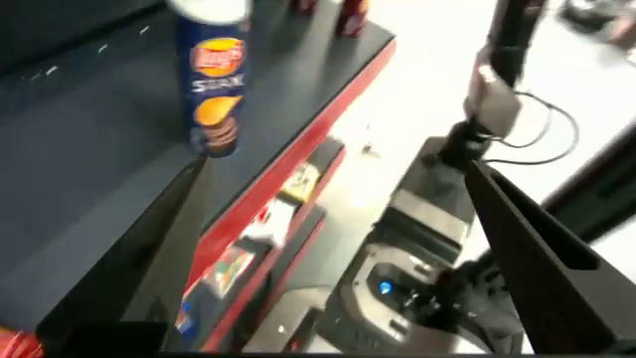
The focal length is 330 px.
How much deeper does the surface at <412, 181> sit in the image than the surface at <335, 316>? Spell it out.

five inches

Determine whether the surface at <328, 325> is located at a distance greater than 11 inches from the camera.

yes

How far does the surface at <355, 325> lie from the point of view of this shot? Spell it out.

eighteen inches

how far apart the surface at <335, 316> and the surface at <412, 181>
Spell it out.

eleven inches

